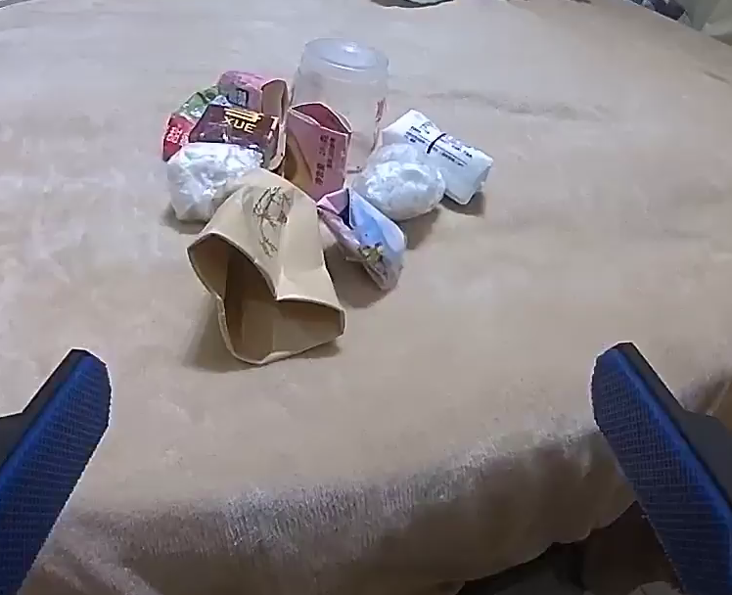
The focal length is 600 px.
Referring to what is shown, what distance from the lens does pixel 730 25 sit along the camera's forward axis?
129.0cm

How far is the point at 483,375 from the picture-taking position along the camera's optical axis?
295mm

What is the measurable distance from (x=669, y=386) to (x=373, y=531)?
0.194 meters

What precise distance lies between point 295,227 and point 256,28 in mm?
426

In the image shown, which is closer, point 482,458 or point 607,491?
point 482,458

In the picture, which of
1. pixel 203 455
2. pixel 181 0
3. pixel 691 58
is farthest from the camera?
pixel 691 58

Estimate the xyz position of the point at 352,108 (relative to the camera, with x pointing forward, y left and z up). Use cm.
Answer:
(38.6, 0.9, 12.4)

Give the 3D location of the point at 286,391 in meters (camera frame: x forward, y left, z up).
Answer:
(0.264, 0.035, -0.042)

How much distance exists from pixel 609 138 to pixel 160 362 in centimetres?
44.0

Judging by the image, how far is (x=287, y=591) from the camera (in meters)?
0.258

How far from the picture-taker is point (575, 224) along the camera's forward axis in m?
0.404

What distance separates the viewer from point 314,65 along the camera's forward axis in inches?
14.77

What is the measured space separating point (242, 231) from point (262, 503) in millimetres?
113

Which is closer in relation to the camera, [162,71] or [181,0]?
[162,71]

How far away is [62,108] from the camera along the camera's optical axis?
403 mm

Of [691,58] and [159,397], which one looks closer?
[159,397]

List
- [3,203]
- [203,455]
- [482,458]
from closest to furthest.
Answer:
[203,455]
[482,458]
[3,203]

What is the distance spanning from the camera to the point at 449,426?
0.273 m

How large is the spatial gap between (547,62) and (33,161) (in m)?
0.563

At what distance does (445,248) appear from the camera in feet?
1.187

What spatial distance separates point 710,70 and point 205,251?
3.100 feet

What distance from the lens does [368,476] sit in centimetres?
25.0

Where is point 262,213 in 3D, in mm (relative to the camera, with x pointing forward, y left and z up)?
(277, 48, 38)
